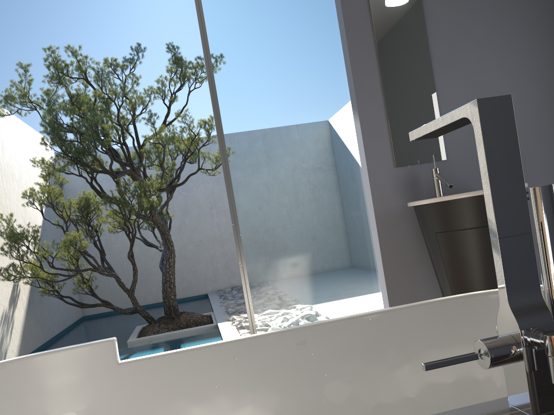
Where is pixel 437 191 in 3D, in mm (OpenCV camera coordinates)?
(1004, -99, 3202)

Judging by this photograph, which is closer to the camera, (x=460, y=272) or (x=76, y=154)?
(x=460, y=272)

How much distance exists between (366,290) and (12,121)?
5.51m

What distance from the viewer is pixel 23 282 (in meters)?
5.58

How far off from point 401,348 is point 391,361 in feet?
0.18

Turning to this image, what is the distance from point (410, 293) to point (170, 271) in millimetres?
3389

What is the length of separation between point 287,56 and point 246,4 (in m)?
0.41

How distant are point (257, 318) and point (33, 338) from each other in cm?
393

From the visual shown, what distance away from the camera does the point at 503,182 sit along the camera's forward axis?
27.9 inches

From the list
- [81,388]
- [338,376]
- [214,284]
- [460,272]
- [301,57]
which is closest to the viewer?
[81,388]

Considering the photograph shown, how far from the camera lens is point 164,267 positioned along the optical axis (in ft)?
19.5

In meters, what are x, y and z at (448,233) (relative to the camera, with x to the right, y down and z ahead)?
(0.92, 0.14, 2.74)

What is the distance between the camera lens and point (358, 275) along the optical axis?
131 inches

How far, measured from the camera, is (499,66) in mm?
3473

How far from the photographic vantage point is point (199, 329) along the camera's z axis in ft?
18.4

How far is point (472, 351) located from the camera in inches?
63.6

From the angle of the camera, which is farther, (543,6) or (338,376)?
(543,6)

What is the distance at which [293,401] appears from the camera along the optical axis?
1517mm

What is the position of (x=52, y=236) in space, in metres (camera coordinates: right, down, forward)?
(-3.37, 0.43, 7.58)

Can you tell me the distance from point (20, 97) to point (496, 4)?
4.35 metres

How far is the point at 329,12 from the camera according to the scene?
3.42 metres

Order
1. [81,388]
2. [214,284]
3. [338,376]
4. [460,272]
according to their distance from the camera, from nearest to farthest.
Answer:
[81,388] < [338,376] < [460,272] < [214,284]

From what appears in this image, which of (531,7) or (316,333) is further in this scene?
(531,7)
